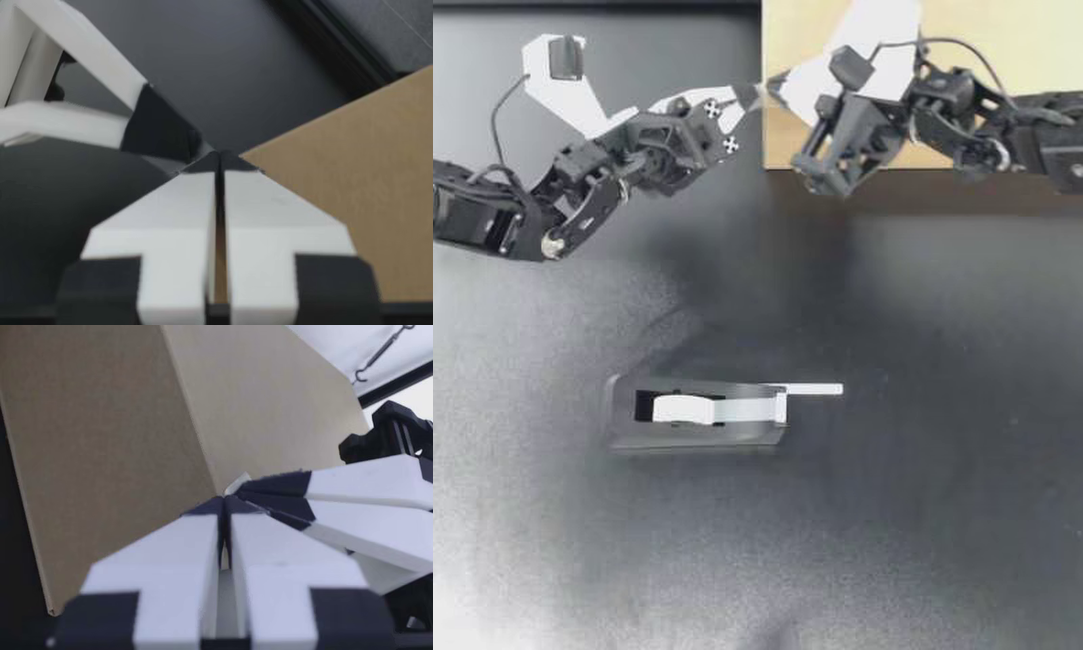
Query: Tell me how far into the scene the point at (x=175, y=454) sits, measured from the camera.
Result: About 0.185 meters.
Query: Could you estimate how far the point at (x=261, y=444) is from the camera?
Result: About 0.230 meters.
Query: At what distance from the camera does the point at (x=3, y=557) appear?
Result: About 0.220 meters.
Query: Which one is closer up, the point at (x=115, y=420) or the point at (x=287, y=456)?
Result: The point at (x=115, y=420).
Query: Between the point at (x=115, y=420) and the point at (x=175, y=454), what's the distance?
Result: About 0.039 meters.
Query: What's the depth of the point at (x=38, y=483) in this frame?
Result: About 0.232 meters.
